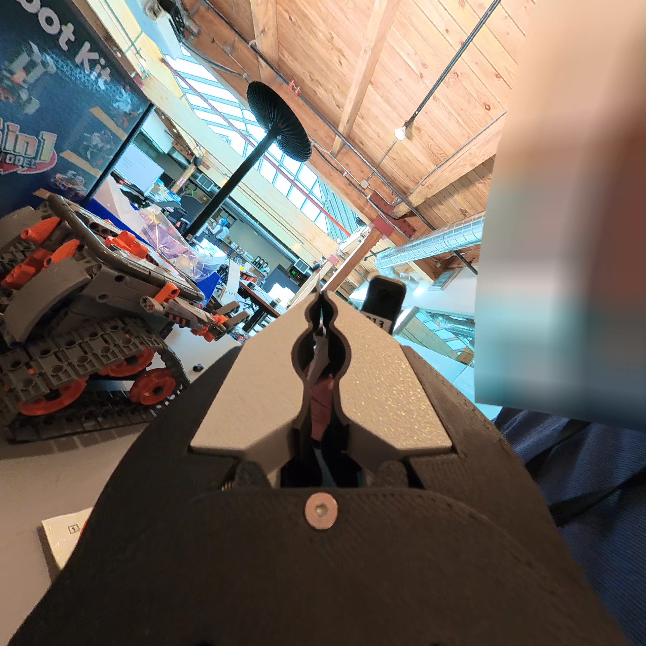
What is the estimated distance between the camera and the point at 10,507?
132 millimetres

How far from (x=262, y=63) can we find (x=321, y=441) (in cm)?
468.1

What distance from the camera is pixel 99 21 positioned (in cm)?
494.4

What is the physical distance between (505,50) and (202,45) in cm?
384.2

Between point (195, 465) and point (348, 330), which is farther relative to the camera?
point (348, 330)

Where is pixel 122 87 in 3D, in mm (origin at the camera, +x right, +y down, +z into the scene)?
(-187, -220, 253)

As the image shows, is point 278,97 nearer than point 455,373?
Yes

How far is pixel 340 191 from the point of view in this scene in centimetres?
408.2

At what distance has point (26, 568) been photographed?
120mm

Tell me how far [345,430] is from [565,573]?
4.5 cm

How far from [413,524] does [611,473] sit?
310mm

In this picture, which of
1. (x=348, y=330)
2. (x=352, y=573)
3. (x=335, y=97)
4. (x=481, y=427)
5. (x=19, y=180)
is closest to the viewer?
(x=352, y=573)

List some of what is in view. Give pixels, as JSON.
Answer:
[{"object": "thin strip", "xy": [320, 344]}]

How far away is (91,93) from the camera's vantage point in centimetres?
23.4

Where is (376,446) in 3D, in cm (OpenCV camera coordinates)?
(1.3, 3.0, 6.5)

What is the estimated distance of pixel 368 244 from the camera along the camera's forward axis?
4.22 metres

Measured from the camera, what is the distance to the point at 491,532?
47 millimetres

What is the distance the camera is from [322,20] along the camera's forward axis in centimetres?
261.0
